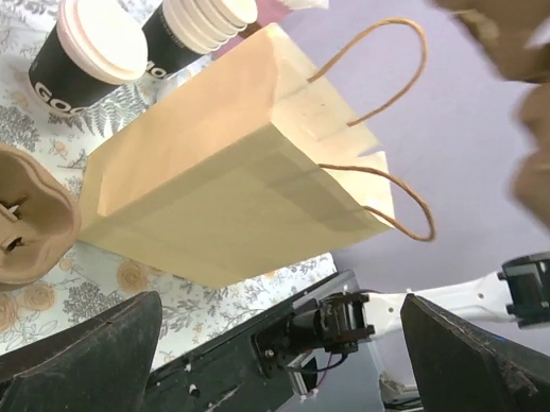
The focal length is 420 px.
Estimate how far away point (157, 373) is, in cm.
47.4
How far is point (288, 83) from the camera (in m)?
0.371
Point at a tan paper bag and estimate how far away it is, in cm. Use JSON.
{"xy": [228, 186], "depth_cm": 35.6}
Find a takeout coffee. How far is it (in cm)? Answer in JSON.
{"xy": [95, 51], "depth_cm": 38.0}
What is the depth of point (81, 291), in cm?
42.7
